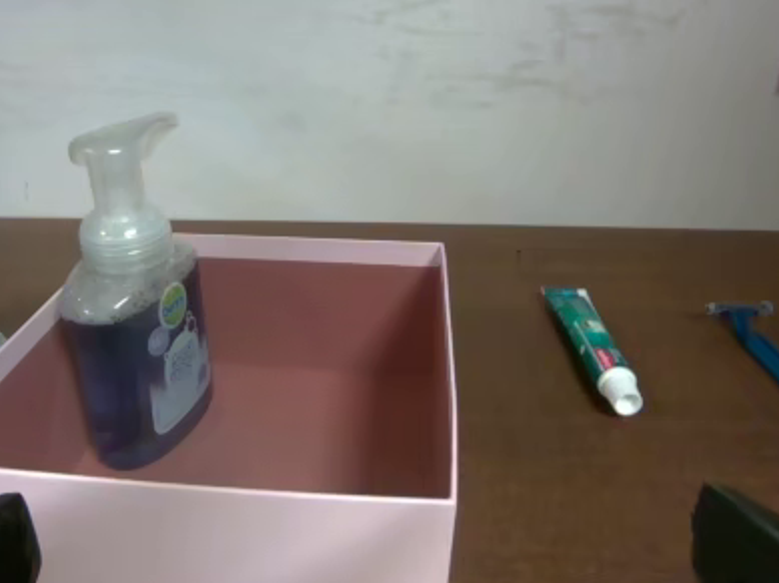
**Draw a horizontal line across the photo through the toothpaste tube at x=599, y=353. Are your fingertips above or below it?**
below

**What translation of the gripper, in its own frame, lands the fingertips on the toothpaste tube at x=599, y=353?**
right 15.4 cm, down 13.0 cm, forward 27.7 cm

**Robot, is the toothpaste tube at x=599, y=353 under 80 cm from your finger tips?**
yep

